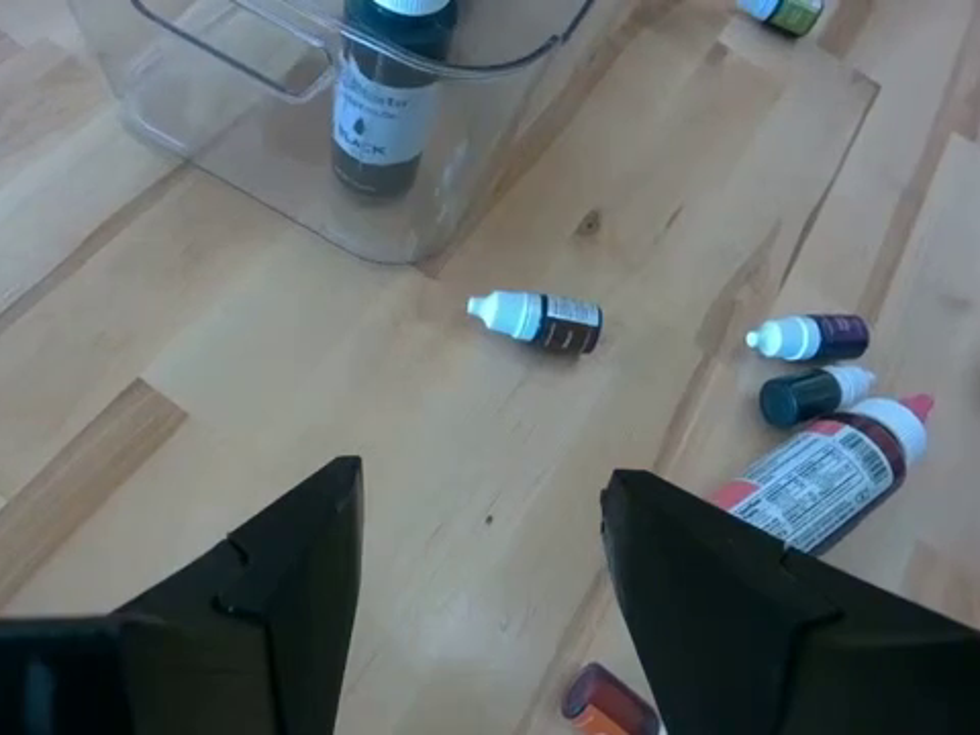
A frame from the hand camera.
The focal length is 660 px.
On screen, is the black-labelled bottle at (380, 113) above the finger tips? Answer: Yes
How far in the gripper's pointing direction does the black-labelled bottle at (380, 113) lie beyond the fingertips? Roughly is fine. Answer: 0.12 metres
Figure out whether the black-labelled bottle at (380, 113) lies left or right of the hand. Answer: Left
